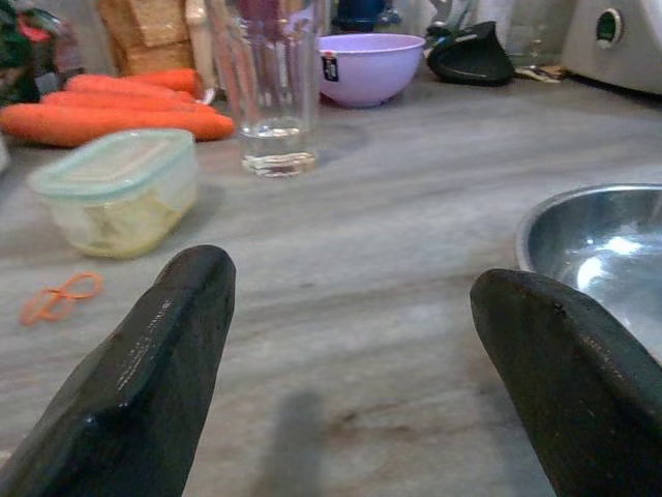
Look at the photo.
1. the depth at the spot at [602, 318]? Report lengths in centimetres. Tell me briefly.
7.1 centimetres from the camera.
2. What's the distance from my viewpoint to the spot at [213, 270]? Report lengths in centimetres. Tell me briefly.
Roughly 8.8 centimetres.
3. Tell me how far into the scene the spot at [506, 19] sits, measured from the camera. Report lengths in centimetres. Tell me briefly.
56.3 centimetres or so.
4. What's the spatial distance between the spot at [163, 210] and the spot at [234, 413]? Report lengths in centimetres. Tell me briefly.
About 12.6 centimetres.
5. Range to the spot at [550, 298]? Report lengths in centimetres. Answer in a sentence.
The camera is 7.7 centimetres from the spot at [550, 298].
